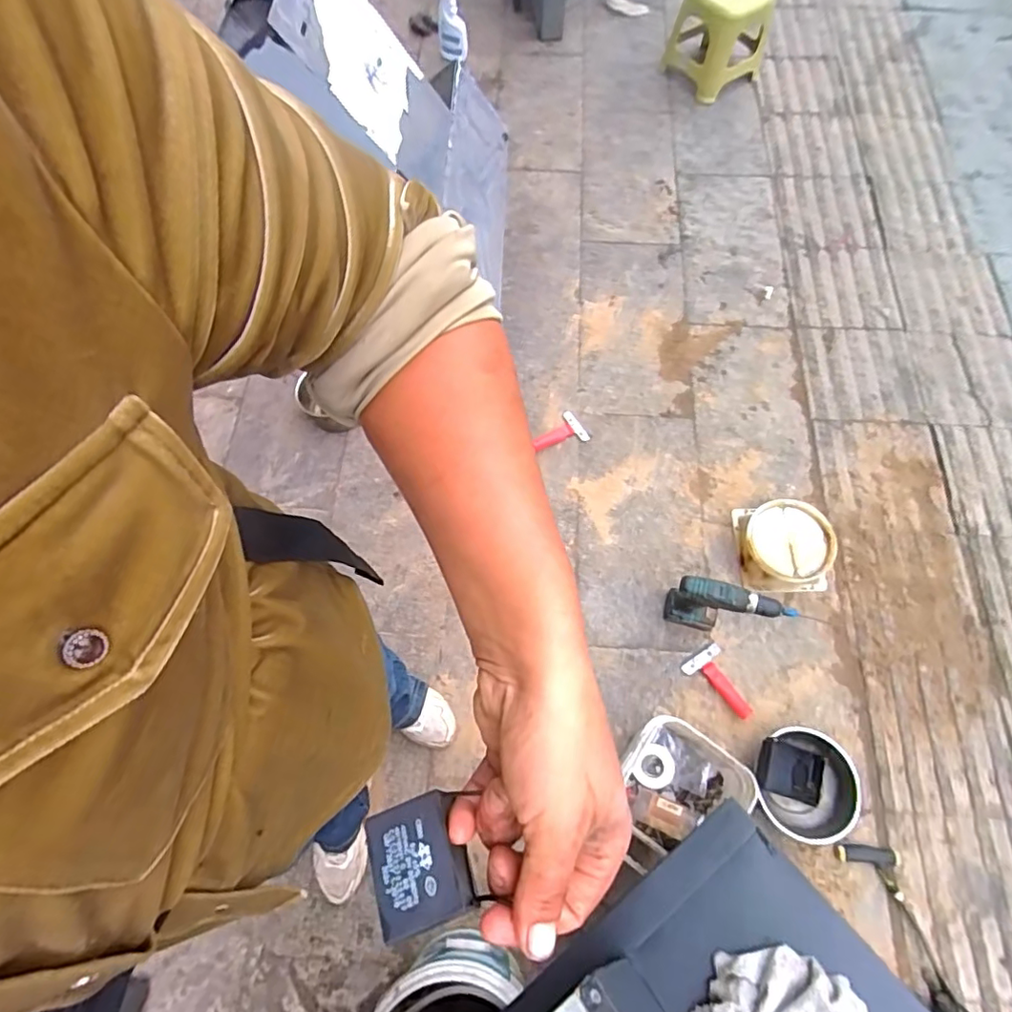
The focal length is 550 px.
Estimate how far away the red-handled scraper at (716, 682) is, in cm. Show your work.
Edges: (705, 645), (744, 720)
True size ≈ 18.7 cm
Apparent size = sqrt((744 - 705)^2 + (720 - 645)^2) = 85 px
Distance from the camera = focal length * true size / apparent size = 550 * 18.7 / 85 = 121.0 cm
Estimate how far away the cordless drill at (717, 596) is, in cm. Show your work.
Edges: (669, 589), (798, 616)
True size ≈ 28.4 cm
Apparent size = sqrt((798 - 669)^2 + (616 - 589)^2) = 132 px
Distance from the camera = focal length * true size / apparent size = 550 * 28.4 / 132 = 118.3 cm
